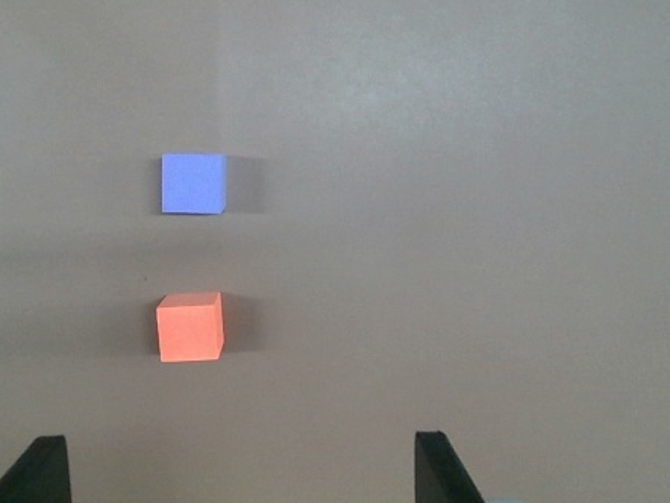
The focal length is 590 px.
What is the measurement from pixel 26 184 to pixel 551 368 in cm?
64.6

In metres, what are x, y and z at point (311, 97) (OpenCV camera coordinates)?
(-0.027, -0.169, 0.640)

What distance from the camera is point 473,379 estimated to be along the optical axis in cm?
71.9

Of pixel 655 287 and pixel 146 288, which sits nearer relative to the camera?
pixel 146 288

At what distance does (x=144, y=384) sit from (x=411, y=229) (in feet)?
1.189

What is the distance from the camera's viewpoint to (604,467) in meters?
0.755

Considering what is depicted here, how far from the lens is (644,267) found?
709mm

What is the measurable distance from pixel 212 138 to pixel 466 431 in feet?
1.505

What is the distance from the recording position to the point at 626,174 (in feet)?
2.253

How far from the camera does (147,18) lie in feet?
1.994

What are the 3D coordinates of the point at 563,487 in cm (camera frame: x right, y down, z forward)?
(27.8, 28.9, 75.6)

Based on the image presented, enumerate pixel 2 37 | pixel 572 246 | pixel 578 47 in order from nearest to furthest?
1. pixel 2 37
2. pixel 578 47
3. pixel 572 246

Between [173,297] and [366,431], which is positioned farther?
[366,431]

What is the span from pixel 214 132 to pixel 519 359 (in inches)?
17.44

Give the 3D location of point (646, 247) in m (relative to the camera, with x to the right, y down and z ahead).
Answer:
(0.356, -0.005, 0.705)

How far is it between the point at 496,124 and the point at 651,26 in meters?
0.195

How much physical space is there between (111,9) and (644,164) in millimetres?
615

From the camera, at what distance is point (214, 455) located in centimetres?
71.1

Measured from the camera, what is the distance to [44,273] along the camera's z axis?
2.135ft

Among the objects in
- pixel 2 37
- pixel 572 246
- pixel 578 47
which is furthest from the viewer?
pixel 572 246

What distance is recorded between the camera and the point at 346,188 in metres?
0.662

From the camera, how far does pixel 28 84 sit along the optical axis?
610mm

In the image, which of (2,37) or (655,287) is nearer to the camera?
(2,37)
